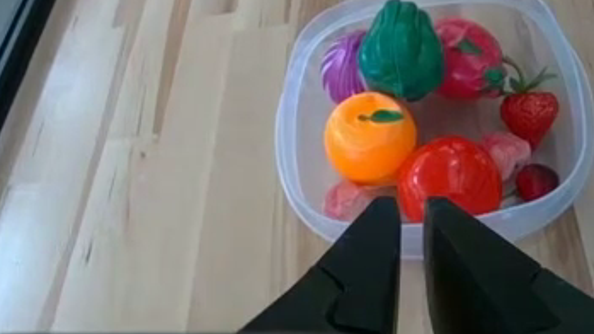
Turned a quarter turn clockwise, would the strawberry @ (538,178) sit above the orange fruit @ (371,125) in the picture?

no

If you're looking at the orange fruit @ (371,125) in the image and want to look at the strawberry @ (538,178) next, which way do you shift your gaze, left or right?

right

One statement says the red tomato @ (446,169) is right of the image centre; another says it is left. Which should be rejected, the first or the second?

the second

